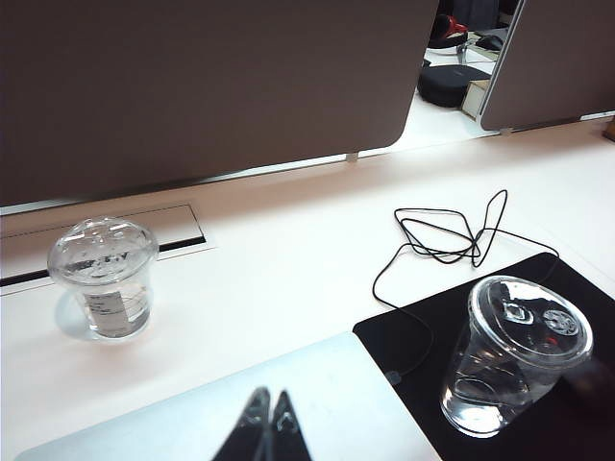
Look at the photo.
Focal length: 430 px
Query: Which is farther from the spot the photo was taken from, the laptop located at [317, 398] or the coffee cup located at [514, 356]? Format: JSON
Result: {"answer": "laptop"}
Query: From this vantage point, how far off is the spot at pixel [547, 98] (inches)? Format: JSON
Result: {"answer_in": 37.9}
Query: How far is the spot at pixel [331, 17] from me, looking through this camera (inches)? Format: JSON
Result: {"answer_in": 24.2}
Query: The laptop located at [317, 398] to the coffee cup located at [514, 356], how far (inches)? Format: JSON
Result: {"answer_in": 7.3}
